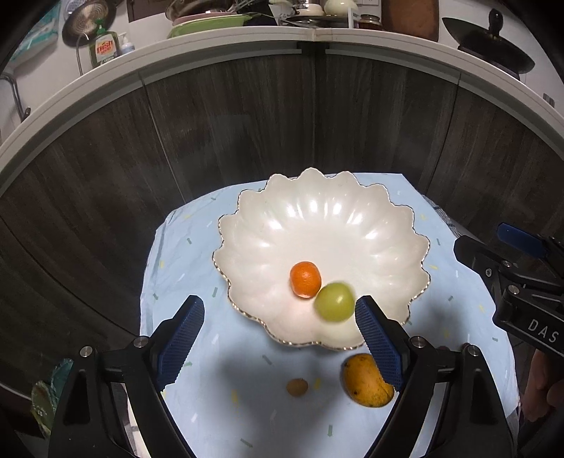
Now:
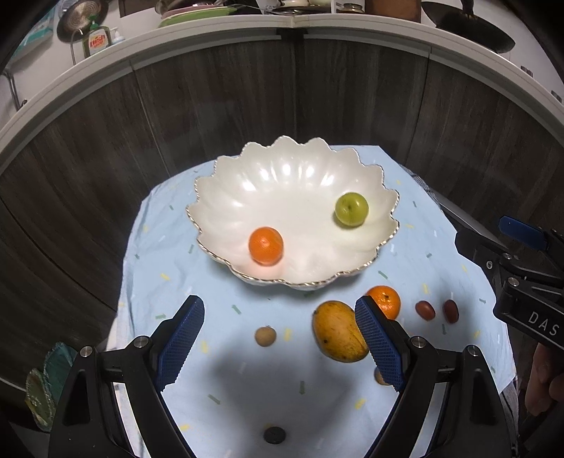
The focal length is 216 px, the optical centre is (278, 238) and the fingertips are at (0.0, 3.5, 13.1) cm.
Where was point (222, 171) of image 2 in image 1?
[246, 208]
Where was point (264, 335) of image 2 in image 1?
[296, 387]
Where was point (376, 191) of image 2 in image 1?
[406, 235]
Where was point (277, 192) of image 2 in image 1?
[304, 231]
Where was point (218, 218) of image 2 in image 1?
[243, 261]
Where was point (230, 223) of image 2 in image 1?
[256, 266]
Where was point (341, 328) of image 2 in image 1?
[370, 381]
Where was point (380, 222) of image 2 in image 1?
[410, 271]
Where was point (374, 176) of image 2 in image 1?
[404, 218]
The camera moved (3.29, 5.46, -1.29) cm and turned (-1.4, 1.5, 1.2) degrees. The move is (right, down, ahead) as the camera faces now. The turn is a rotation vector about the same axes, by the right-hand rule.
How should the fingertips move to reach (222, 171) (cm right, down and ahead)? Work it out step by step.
Same point in image 1: (246, 208)
Lens distortion: too large to triangulate
Depth by eye ≈ 32.9 cm
Right of the camera ≈ -9.1 cm
Down from the camera ≈ -10.9 cm
From the fingertips = (right, down, depth) - fingertips = (-9.1, -10.9, 32.9) - (0.0, 3.5, 13.1) = (-9.1, -14.4, 19.8) cm
Would closing now pinch that exact spot? no
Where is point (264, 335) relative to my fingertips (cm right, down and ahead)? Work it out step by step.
Same point in image 1: (296, 387)
Lens distortion: too large to triangulate
Depth by eye ≈ 20.9 cm
Right of the camera ≈ -1.5 cm
Down from the camera ≈ 10.1 cm
From the fingertips = (right, down, depth) - fingertips = (-1.5, 10.1, 20.9) - (0.0, 3.5, 13.1) = (-1.5, 6.6, 7.8) cm
Would closing now pinch that exact spot? no
